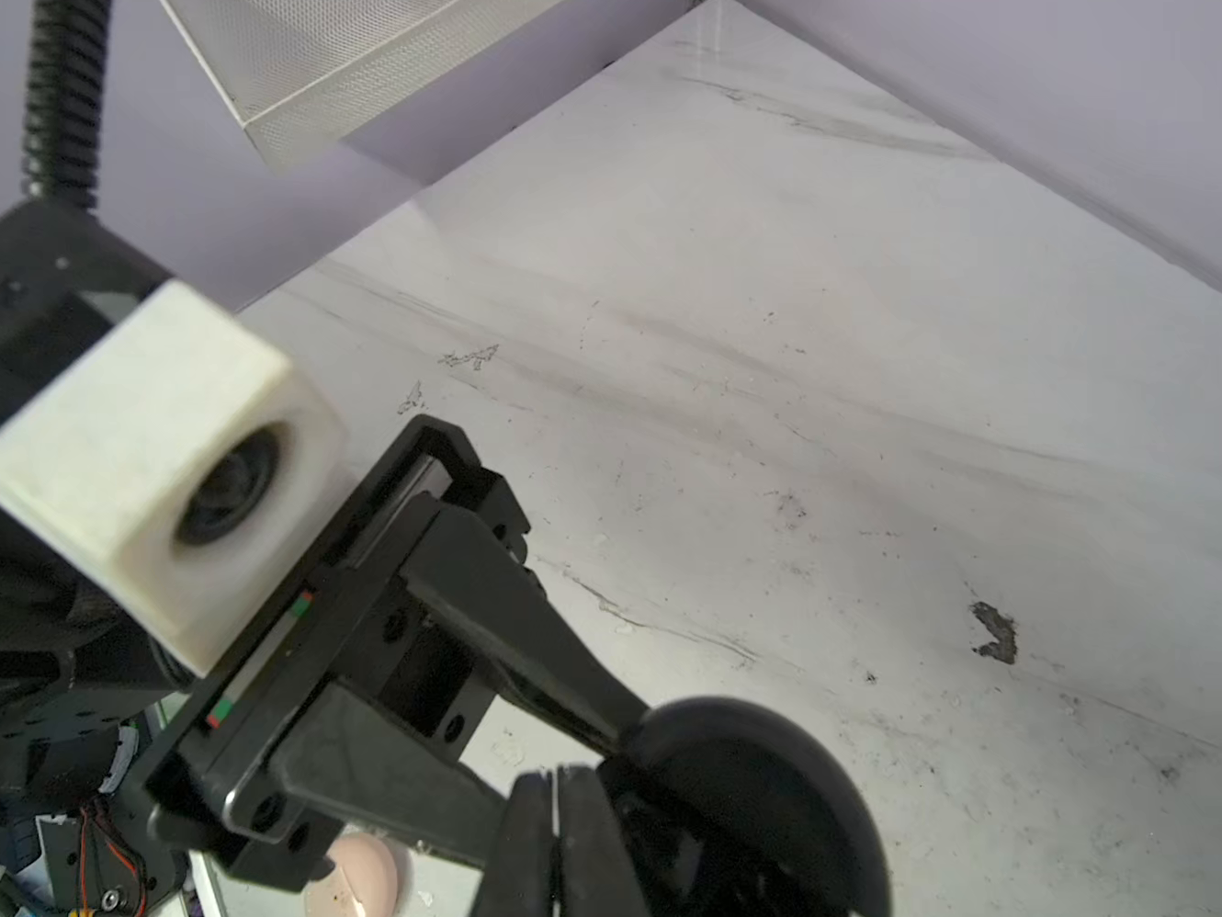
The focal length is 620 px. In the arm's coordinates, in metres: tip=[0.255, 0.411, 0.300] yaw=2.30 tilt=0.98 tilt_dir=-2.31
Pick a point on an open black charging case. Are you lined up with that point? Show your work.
Open black charging case: pixel (763, 831)
Spot straight below the gripper: (551, 805)
Gap right in the picture ~ 0.033 m
Gap up in the picture ~ -0.002 m
Picture right, in the arm's axes = (cos(yaw), sin(yaw)) = (cos(2.30), sin(2.30)) = (-0.666, 0.746)
Picture up, in the arm's axes = (-sin(yaw), cos(yaw)) = (-0.746, -0.666)
Move = gap right * picture right + gap up * picture up = 0.033 * (-0.666, 0.746) + (-0.002) * (-0.746, -0.666) = (-0.020, 0.026) m
New position = tip + move = (0.255, 0.411) + (-0.020, 0.026) = (0.235, 0.437) m
Length of the move = sqrt((-0.020)**2 + 0.026**2) = 0.033 m
Lined up (within 0.02 m)? 0.033 >= 0.02, so no
